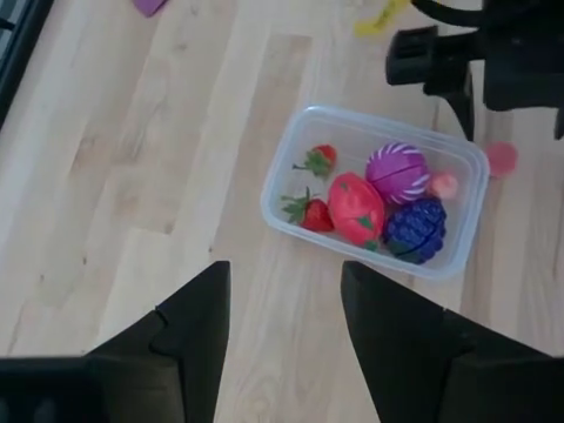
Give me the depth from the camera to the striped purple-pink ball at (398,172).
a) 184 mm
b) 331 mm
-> b)
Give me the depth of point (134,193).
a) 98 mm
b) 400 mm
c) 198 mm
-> b)
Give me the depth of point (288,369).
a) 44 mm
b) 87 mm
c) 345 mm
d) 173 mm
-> c)
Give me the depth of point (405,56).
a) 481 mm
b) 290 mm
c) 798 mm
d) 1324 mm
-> b)
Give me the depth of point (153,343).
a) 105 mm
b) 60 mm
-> b)
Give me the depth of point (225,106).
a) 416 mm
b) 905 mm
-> a)
